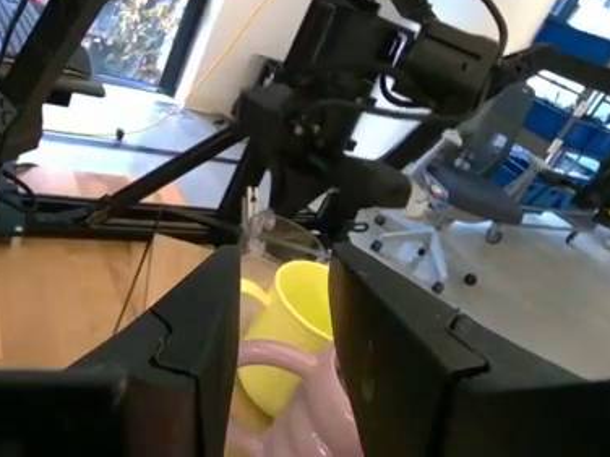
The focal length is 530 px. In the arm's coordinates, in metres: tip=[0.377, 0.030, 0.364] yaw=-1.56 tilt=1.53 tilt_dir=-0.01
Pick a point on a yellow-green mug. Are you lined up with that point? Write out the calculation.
Yellow-green mug: pixel (294, 321)
Spot straight below the gripper: below the picture
Offset right in the picture ≈ 0.085 m
Offset up in the picture ≈ 0.176 m
Picture right, in the arm's axes = (cos(yaw), sin(yaw)) = (cos(-1.56), sin(-1.56)) = (0.011, -1.000)
Picture up, in the arm's axes = (-sin(yaw), cos(yaw)) = (1.000, 0.011)
Move = offset right × picture right + offset up × picture up = 0.085 × (0.011, -1.000) + 0.176 × (1.000, 0.011) = (0.177, -0.083) m
Goal = tip + move = (0.377, 0.030) + (0.177, -0.083) = (0.554, -0.053) m
Distance to move = √(0.177² + (-0.083)²) = 0.195 m
Lined up (within 0.02 m)? 0.195 ≥ 0.02, so no
